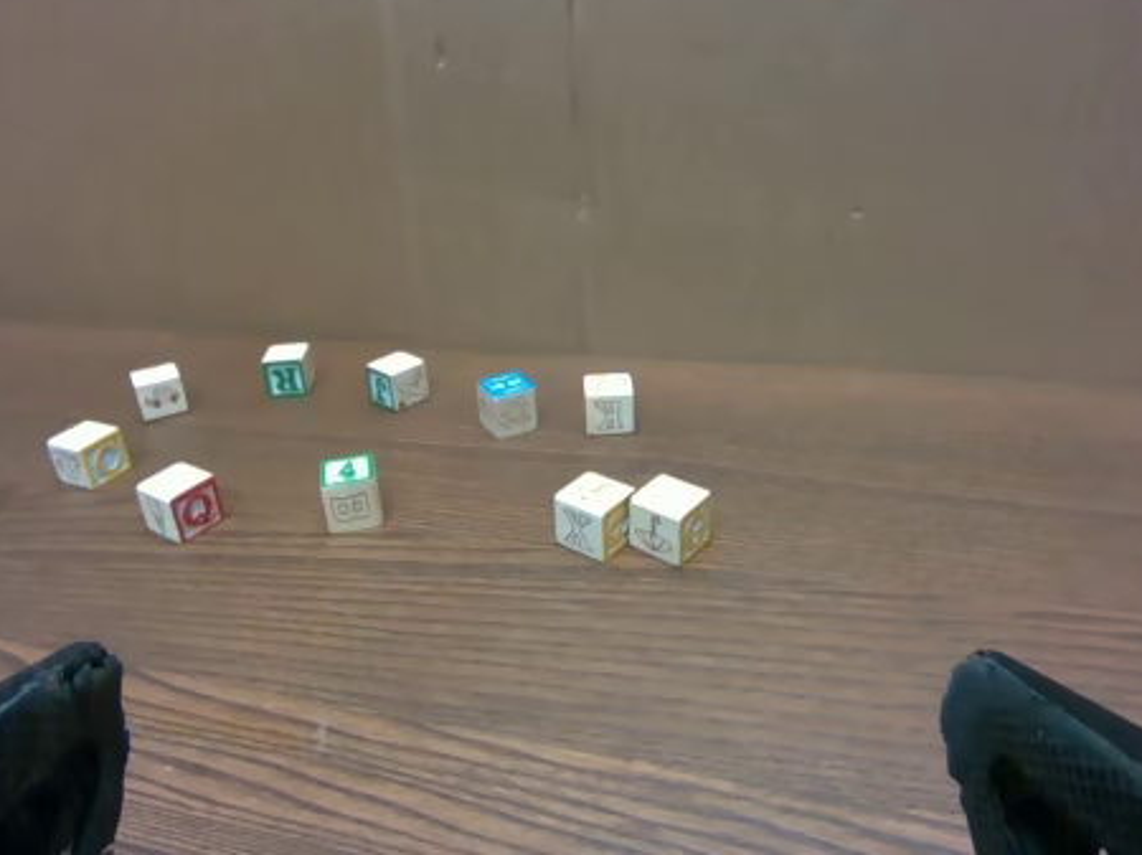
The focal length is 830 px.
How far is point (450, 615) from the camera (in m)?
0.38
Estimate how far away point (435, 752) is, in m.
0.31
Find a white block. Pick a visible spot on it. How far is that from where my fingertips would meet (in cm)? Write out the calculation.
Where the fingertips would meet: pixel (551, 696), depth ≈ 9.5 cm
White block: pixel (592, 501), depth ≈ 40.8 cm
Ahead = object depth - fingertip depth = 40.8 - 9.5 = 31.3 cm
Right of the fingertips ≈ 1.9 cm
Down from the fingertips ≈ 1.8 cm
Total distance = sqrt(ahead^2 + right^2 + down^2) = sqrt(31.3^2 + 1.9^2 + 1.8^2) = 31.4 cm
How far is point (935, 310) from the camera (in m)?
0.56
